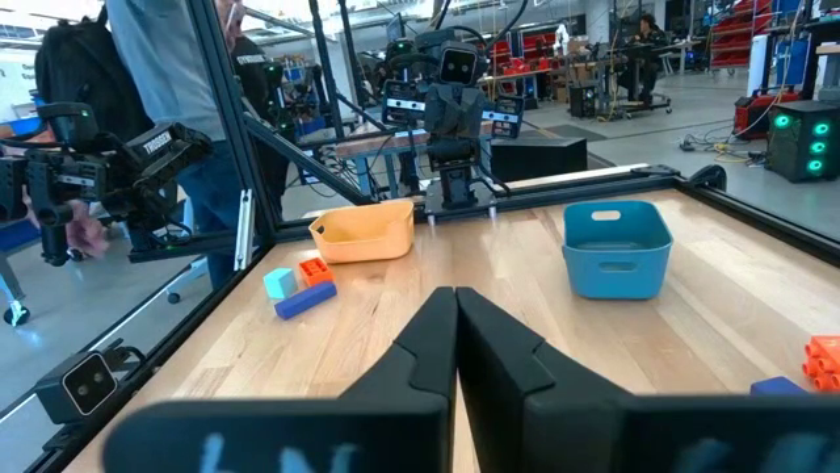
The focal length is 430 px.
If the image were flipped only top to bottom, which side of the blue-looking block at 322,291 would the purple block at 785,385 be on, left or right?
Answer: Right.
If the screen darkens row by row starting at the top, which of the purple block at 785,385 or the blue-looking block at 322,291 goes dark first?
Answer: The blue-looking block.
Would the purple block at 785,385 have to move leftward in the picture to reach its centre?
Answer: Yes.
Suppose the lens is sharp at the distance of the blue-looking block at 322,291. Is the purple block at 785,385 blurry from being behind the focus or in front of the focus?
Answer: In front of the focus.
